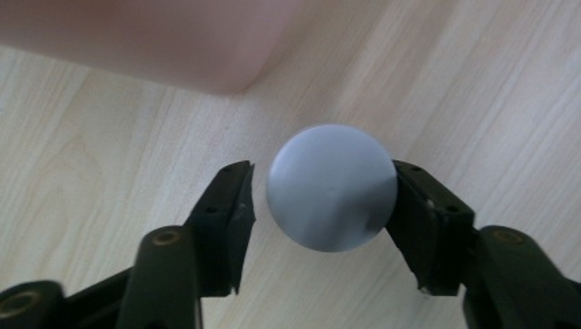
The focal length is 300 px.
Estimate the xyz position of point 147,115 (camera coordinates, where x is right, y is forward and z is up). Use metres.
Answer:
(-0.069, 0.144, 0.023)

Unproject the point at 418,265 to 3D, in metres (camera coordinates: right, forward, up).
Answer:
(0.035, 0.079, -0.027)

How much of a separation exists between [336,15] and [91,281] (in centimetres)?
18.3

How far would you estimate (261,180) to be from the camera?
14.7 cm

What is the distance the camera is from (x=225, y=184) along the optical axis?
8.8cm

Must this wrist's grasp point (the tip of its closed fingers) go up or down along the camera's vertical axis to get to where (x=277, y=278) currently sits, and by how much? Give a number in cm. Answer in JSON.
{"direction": "down", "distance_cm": 5.3}

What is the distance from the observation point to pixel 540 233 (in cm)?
14.6

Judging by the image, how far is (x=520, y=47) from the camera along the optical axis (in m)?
0.14

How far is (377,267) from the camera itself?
152 millimetres

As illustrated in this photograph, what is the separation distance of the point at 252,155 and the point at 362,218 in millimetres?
71

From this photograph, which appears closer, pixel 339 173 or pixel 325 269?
pixel 339 173

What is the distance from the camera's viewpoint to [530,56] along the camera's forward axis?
13.5 cm

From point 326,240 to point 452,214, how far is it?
37mm

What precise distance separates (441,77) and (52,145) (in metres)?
0.19

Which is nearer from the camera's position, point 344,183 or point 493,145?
point 344,183

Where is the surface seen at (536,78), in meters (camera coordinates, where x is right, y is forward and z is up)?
(0.115, 0.137, 0.040)

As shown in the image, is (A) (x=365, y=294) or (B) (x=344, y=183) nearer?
(B) (x=344, y=183)

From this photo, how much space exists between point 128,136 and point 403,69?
0.447ft

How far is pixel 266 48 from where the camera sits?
13.2 cm

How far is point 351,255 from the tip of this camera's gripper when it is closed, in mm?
60

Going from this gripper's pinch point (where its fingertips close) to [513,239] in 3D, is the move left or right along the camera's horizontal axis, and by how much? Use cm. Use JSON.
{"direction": "right", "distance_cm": 3.9}

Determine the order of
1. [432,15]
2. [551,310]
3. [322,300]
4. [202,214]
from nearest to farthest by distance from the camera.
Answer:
[551,310]
[202,214]
[432,15]
[322,300]

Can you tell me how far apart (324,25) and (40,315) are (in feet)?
0.45

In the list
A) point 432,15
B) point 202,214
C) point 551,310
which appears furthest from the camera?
point 432,15

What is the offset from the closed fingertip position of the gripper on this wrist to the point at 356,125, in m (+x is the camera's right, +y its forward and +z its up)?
(0.022, 0.030, 0.025)

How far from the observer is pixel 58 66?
0.14 meters

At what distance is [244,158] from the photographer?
0.15 meters
